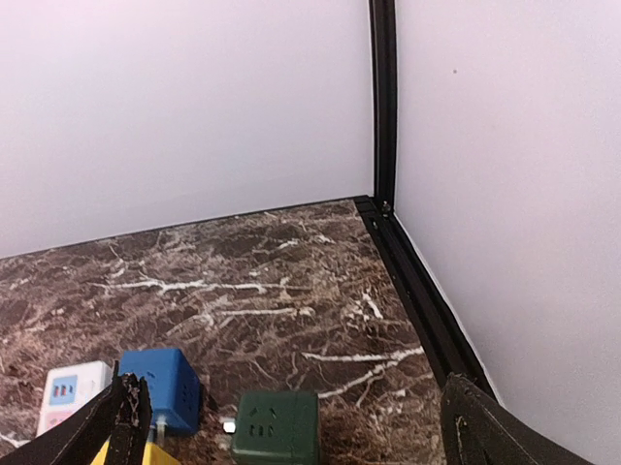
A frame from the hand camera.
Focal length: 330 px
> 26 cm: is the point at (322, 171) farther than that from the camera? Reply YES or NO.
YES
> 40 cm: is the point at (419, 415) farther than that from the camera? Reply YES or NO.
NO
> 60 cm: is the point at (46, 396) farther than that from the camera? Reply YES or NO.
NO
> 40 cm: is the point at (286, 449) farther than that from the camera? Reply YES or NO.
NO
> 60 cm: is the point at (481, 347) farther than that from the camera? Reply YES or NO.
NO
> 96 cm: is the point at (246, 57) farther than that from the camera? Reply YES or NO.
NO
